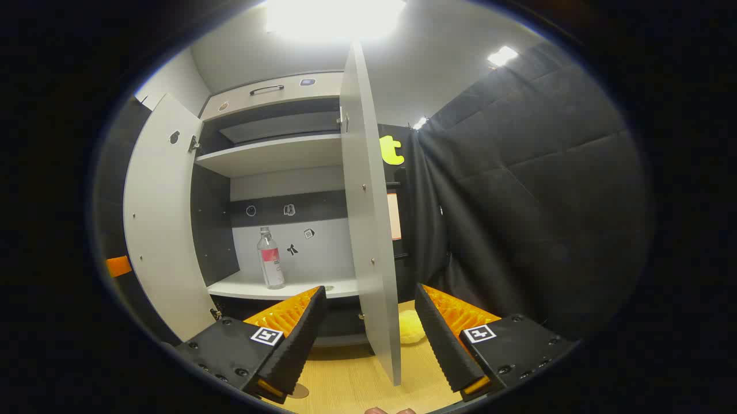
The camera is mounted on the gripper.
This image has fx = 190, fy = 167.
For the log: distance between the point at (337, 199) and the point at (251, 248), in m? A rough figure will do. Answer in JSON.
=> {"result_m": 0.49}
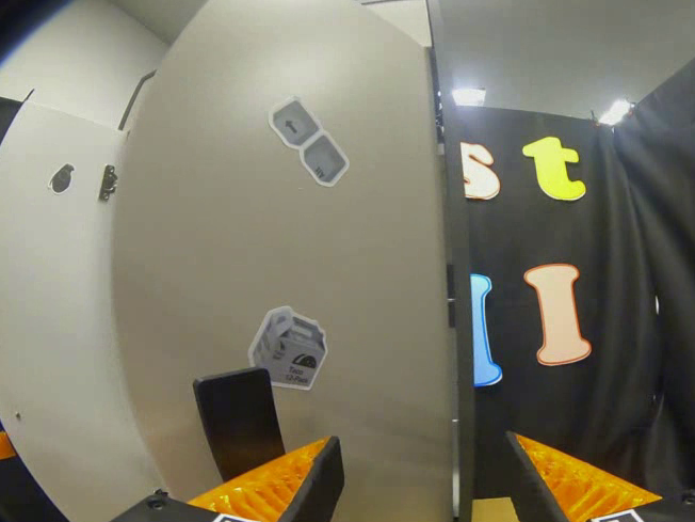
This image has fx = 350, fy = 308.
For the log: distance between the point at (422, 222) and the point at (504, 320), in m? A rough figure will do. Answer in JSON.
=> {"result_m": 0.70}
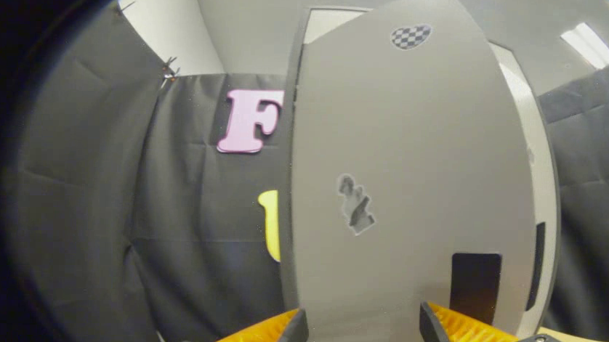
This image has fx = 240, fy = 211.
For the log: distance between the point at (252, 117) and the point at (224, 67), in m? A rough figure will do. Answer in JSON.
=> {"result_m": 1.91}
